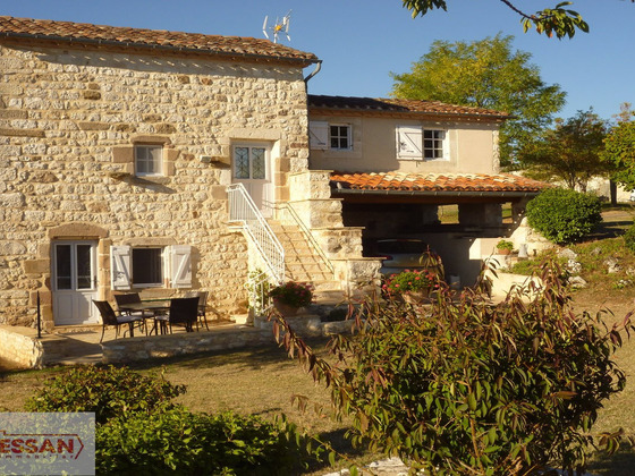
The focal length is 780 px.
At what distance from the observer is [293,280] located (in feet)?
46.1

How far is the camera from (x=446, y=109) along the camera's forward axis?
1971 cm

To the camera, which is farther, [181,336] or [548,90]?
[548,90]

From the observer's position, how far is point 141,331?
45.5ft

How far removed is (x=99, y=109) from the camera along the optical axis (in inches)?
592

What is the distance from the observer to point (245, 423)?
5.39 m

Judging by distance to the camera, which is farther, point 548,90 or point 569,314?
point 548,90

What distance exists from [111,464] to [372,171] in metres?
15.0

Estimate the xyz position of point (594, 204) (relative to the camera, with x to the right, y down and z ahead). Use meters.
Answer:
(6.69, -0.81, 18.53)

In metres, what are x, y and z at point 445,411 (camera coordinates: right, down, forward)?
(0.64, 0.87, 3.88)

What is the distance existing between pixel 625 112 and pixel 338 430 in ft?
124

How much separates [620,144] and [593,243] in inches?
93.6

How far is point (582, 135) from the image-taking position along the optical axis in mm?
29781

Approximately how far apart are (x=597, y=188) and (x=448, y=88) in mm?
18653

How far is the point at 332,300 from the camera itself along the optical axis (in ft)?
46.3

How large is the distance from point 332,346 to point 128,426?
1607 mm

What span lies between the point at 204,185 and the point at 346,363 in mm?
11927

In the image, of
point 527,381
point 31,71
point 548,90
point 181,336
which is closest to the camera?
point 527,381

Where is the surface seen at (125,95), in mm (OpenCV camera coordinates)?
(-3709, -2750, 15225)

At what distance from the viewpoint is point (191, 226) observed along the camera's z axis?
15.7 meters

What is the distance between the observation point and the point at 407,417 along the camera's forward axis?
3.98 metres

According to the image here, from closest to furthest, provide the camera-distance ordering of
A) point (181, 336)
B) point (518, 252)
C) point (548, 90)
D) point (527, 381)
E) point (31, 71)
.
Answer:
point (527, 381) < point (181, 336) < point (31, 71) < point (518, 252) < point (548, 90)

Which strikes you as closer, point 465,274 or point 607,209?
point 465,274
